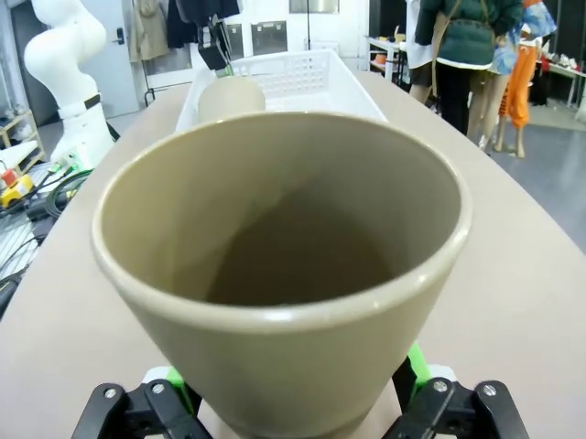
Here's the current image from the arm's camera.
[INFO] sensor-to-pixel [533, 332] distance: 20 centimetres
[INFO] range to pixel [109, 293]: 25 centimetres
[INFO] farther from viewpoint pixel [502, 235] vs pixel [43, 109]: pixel [43, 109]
